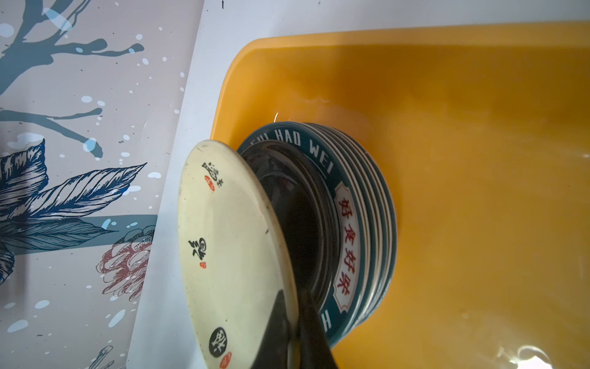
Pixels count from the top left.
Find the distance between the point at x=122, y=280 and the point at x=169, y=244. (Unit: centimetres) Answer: Approx. 25.9 centimetres.
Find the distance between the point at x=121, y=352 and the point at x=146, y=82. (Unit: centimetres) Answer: Approx. 84.9 centimetres.
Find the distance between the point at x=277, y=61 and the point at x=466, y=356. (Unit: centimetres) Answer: Approx. 24.4 centimetres.
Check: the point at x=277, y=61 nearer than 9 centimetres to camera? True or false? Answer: False.
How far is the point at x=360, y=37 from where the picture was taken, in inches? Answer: Approx. 4.5 inches.
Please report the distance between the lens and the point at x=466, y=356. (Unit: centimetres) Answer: Approx. 13.2 centimetres.
